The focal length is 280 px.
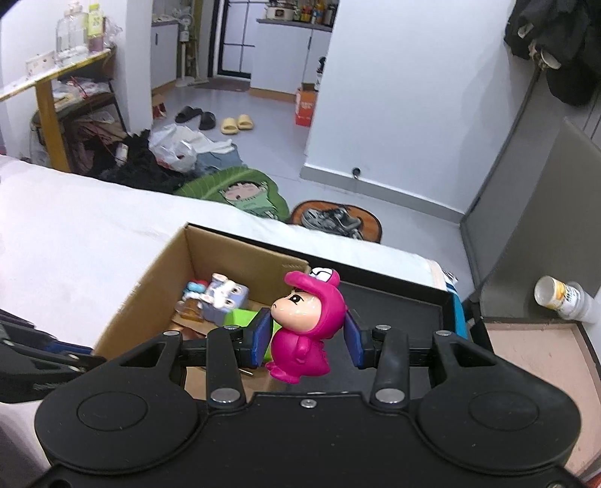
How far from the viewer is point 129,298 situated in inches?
9.31

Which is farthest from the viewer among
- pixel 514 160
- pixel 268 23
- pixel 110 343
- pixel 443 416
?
pixel 268 23

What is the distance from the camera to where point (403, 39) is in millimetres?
884

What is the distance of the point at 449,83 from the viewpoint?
96.3cm

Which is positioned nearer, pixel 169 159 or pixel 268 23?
pixel 169 159

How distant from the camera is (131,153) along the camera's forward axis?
4.248ft

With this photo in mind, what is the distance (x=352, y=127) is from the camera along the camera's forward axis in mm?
1231

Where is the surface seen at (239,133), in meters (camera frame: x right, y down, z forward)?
(-0.464, -0.763, 1.703)

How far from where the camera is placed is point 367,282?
39.6 cm

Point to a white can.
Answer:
(564, 298)

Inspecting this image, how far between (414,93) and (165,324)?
1254 millimetres

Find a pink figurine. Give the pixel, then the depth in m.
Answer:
[306, 327], 0.128 m

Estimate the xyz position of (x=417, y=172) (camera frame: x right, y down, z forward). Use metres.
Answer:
(0.546, -0.387, 1.303)

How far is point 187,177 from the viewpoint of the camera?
1.259 m

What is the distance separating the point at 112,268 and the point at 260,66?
2.449 metres

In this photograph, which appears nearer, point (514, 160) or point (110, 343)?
point (110, 343)

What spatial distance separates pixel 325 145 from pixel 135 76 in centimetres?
125.1

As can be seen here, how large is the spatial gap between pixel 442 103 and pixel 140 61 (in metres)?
1.701

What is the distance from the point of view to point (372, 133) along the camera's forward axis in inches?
48.24

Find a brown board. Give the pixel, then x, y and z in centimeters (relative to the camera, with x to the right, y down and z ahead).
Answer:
(537,357), at (44.3, 21.0, 37.8)
